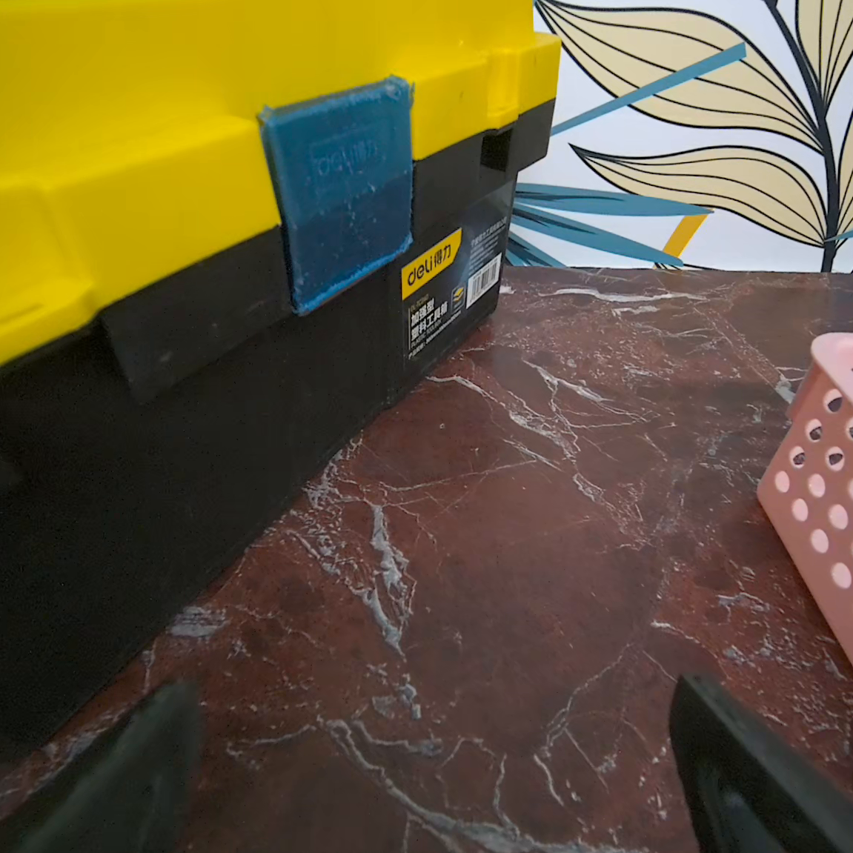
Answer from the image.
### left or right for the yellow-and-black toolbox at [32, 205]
Left.

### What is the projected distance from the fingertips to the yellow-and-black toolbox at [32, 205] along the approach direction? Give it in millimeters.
43 mm.

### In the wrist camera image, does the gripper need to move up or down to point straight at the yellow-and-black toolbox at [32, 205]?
Up.

